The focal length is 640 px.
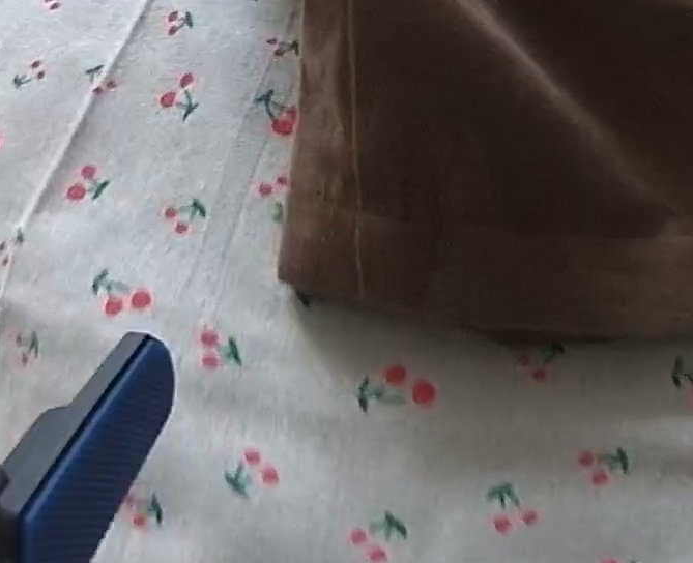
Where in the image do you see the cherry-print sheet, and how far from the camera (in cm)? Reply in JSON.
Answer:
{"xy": [462, 547], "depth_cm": 13.2}

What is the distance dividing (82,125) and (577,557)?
18.5 cm

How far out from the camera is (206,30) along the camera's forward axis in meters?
0.194

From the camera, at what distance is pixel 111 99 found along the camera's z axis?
7.47 inches

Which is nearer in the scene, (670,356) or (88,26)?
(670,356)

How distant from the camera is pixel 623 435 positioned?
13.5 cm

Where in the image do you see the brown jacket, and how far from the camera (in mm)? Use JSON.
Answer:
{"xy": [669, 9], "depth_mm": 128}

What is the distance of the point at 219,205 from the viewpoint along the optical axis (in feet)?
0.565

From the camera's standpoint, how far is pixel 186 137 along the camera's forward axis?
18.2 centimetres

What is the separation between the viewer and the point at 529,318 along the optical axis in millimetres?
140

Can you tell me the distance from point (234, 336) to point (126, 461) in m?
0.061

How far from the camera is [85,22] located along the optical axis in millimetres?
204

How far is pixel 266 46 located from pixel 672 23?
4.74 inches

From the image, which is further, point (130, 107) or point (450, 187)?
point (130, 107)

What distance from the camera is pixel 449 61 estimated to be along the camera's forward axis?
0.127 meters

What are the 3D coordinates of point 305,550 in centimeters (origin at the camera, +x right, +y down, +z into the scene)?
(-1.1, 6.2, 13.7)

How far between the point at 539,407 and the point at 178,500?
0.088m

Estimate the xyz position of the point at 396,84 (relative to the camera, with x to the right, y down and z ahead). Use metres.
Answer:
(0.010, -0.041, 0.130)
